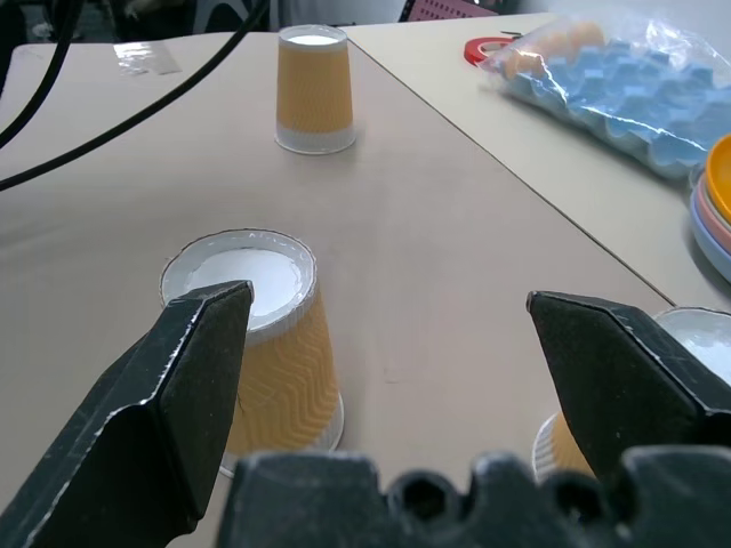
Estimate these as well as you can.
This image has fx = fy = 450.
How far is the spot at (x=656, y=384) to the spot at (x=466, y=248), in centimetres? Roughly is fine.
The real-world distance between the spot at (x=656, y=384) and the spot at (x=466, y=248) is approximately 25 centimetres.
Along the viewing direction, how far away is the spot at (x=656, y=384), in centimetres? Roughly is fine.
Relative to the camera, the spot at (x=656, y=384) sits at a depth of 6 centimetres.
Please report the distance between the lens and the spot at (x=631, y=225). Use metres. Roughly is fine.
The spot at (x=631, y=225) has a depth from the camera of 0.35 metres.
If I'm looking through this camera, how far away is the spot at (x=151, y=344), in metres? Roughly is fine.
The spot at (x=151, y=344) has a depth from the camera of 0.07 metres.
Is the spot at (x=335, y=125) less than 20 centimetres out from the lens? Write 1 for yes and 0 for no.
0
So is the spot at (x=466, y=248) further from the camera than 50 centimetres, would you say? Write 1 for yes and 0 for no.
0
